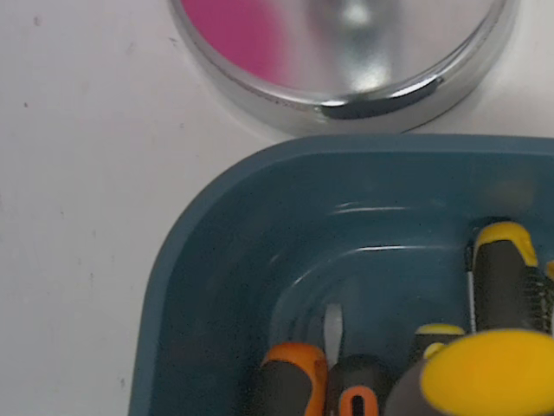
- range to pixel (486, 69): 25 centimetres
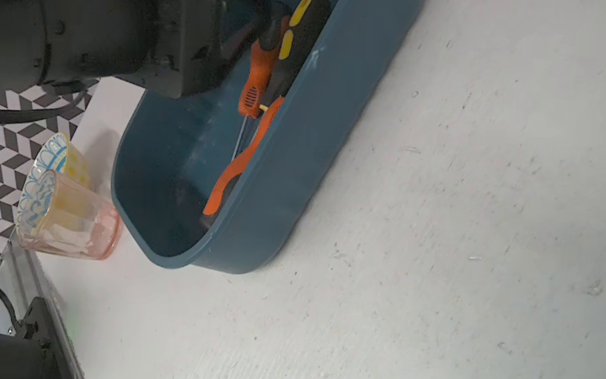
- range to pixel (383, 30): 26 centimetres
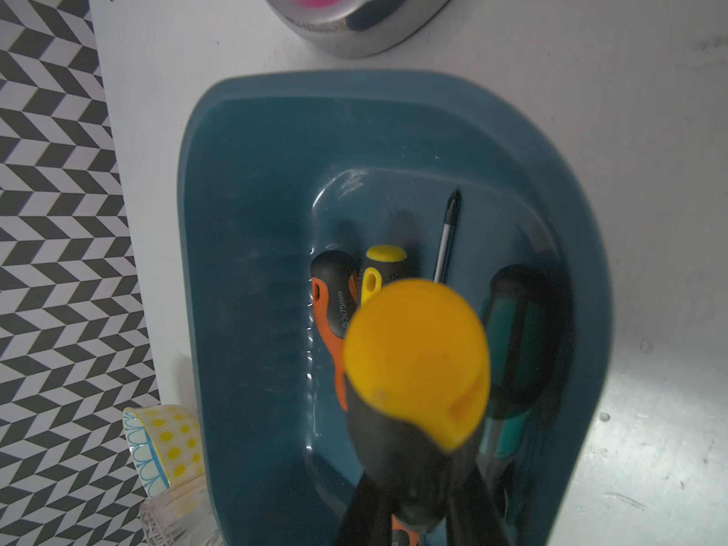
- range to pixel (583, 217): 5 centimetres
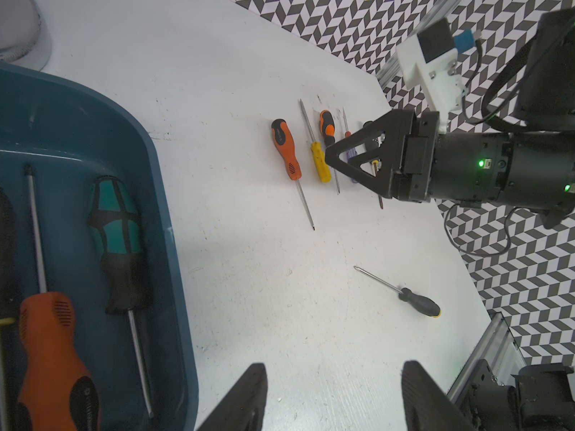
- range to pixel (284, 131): 36 centimetres
